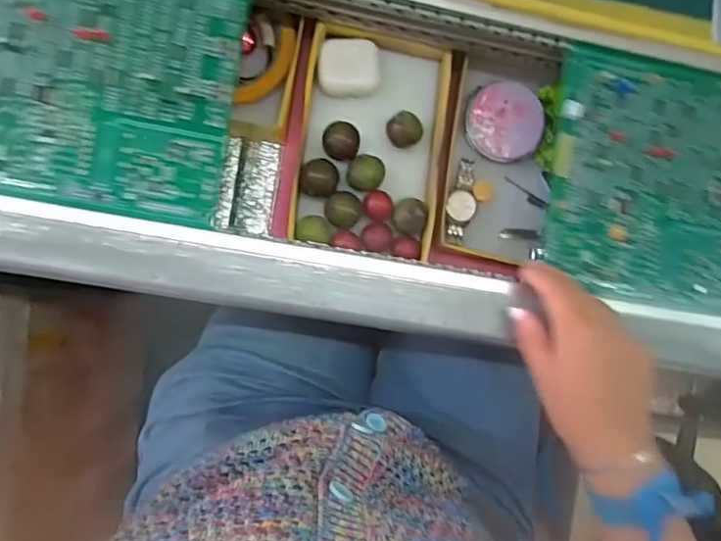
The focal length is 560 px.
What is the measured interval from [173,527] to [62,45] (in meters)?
0.32

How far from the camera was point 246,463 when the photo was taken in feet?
1.28

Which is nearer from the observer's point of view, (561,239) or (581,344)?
(581,344)

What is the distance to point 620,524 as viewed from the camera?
0.33 m

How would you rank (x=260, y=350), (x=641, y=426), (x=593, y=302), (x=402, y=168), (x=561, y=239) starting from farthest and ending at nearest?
1. (x=260, y=350)
2. (x=402, y=168)
3. (x=561, y=239)
4. (x=593, y=302)
5. (x=641, y=426)

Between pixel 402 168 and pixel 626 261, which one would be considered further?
pixel 402 168

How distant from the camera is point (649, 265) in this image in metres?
0.42

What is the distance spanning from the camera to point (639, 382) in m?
0.34

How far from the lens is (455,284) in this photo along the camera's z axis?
39.7 centimetres

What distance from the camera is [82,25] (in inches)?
15.66

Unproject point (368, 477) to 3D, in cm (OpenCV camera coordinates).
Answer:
(0.6, 13.9, 36.7)

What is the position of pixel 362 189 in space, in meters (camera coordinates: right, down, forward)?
(0.003, -0.067, 0.471)

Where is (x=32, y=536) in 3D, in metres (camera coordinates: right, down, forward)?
(-0.395, 0.323, 0.681)

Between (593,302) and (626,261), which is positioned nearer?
(593,302)

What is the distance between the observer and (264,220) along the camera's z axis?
49.6 cm

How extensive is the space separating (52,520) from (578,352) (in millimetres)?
701

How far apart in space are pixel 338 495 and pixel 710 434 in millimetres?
626

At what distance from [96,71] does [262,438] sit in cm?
28.0

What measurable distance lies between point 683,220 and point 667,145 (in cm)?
6.0

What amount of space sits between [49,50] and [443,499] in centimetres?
40.3

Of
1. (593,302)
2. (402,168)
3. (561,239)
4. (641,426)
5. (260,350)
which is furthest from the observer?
(260,350)

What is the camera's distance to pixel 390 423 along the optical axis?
0.44 m

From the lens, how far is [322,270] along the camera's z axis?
1.274 ft
